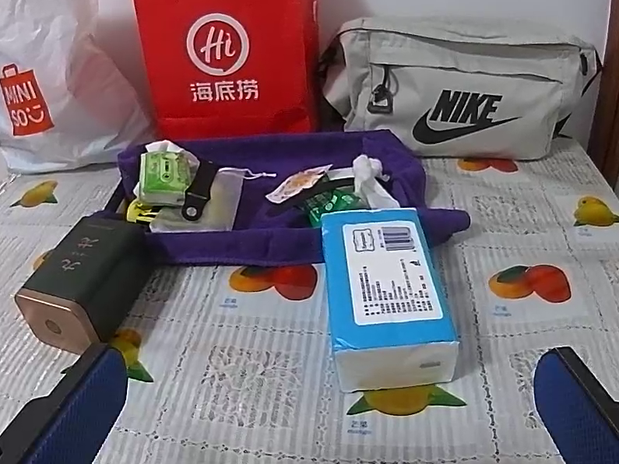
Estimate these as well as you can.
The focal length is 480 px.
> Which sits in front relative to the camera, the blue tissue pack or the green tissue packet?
the blue tissue pack
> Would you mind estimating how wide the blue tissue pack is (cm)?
It's about 8.8cm across.
